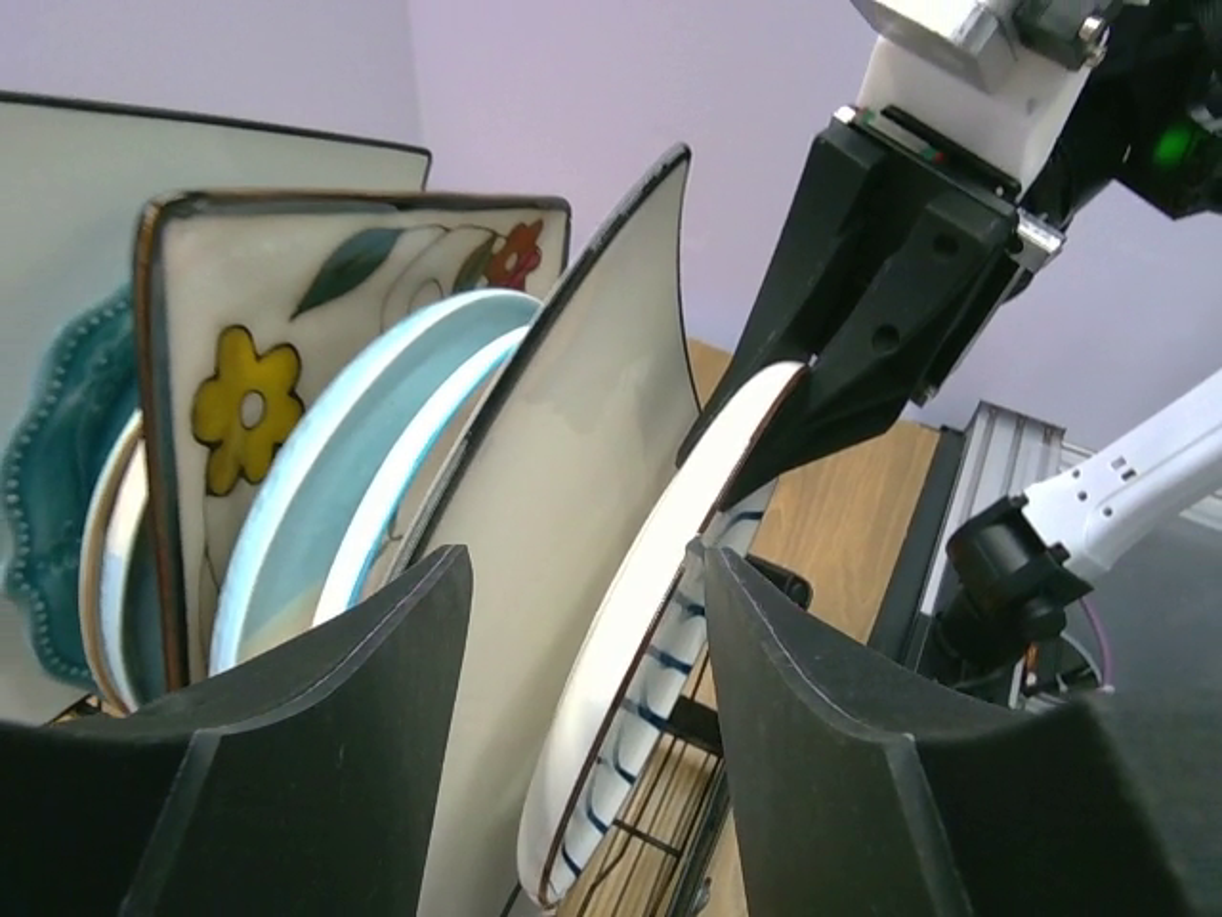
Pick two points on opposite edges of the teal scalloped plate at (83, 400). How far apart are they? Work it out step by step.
Real size ~ 11.0 cm
Opposite edges: (34, 645), (88, 309)
Size in the image = sqrt((88 - 34)**2 + (645 - 309)**2) = 340 px
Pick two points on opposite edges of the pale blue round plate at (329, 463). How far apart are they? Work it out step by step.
Real size ~ 12.9 cm
Opposite edges: (210, 653), (473, 293)
Size in the image = sqrt((473 - 210)**2 + (653 - 293)**2) = 446 px
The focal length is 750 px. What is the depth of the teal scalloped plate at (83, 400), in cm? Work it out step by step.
Depth = focal length * real size / size in the image = 750 * 11.0 / 340 = 24.3 cm
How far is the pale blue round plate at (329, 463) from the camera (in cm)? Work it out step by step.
Depth = focal length * real size / size in the image = 750 * 12.9 / 446 = 21.7 cm
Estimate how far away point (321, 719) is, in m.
0.075
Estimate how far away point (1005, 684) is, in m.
0.589
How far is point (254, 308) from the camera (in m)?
0.199
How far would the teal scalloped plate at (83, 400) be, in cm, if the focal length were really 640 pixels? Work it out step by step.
Depth = focal length * real size / size in the image = 640 * 11.0 / 340 = 20.7 cm
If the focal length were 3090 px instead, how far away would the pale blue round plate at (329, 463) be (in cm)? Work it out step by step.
Depth = focal length * real size / size in the image = 3090 * 12.9 / 446 = 89.4 cm
